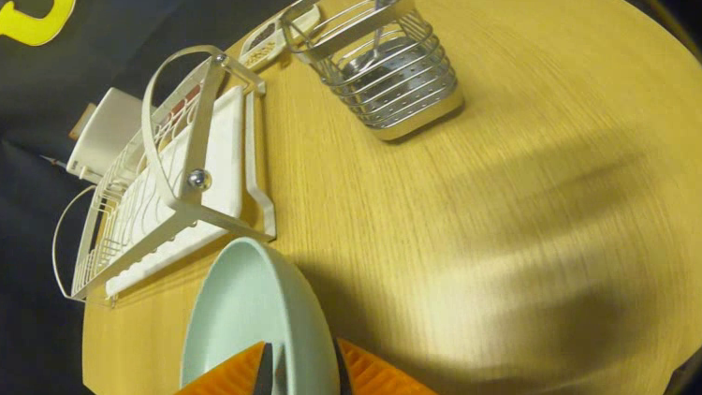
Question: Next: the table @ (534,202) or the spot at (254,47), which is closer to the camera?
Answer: The table @ (534,202)

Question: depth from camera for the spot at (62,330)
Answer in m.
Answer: 0.517 m

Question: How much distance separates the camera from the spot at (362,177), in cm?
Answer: 21.9 cm

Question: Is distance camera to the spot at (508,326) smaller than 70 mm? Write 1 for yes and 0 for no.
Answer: 0

